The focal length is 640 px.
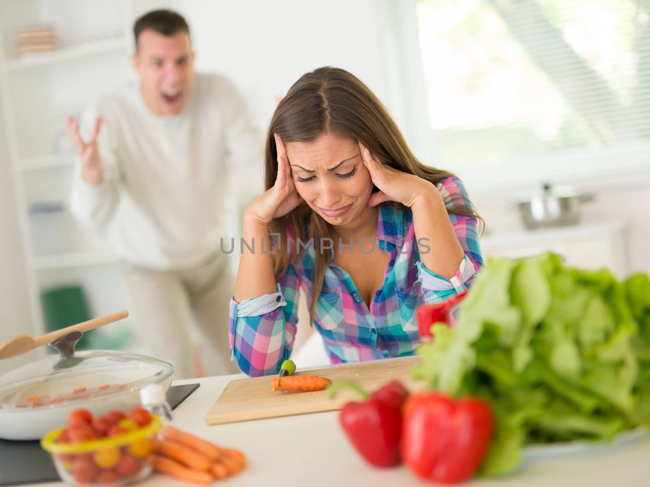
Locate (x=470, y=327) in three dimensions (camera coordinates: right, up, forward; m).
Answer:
(0.17, -0.10, 0.74)

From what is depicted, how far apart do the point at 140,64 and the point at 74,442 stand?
7.09 feet

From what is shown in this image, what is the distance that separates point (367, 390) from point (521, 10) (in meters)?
2.91

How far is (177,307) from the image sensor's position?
2.91 metres

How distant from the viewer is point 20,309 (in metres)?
3.79

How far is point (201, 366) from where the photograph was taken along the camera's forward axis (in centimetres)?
355

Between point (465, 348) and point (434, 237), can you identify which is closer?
point (465, 348)

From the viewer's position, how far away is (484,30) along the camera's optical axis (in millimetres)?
3496

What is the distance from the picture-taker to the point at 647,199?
3.26m

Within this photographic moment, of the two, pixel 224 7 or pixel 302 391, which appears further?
pixel 224 7

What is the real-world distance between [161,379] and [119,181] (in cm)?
189

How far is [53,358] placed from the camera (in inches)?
48.5

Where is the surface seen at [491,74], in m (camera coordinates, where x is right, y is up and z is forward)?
(0.92, 0.93, 3.53)

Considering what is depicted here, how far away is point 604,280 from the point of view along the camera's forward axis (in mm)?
755

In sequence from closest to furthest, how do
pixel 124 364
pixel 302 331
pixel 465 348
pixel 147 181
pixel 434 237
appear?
pixel 465 348
pixel 124 364
pixel 434 237
pixel 302 331
pixel 147 181

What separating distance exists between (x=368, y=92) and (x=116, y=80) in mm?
2621

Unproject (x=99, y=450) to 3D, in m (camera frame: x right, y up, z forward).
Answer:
(-0.27, -0.25, 0.77)

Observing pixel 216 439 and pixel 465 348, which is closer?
pixel 465 348

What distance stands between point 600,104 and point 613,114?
0.09 metres

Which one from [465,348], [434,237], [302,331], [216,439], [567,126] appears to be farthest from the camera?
[567,126]

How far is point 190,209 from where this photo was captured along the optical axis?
2.94m

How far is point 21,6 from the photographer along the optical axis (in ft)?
12.2

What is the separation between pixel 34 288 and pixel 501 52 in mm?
2966
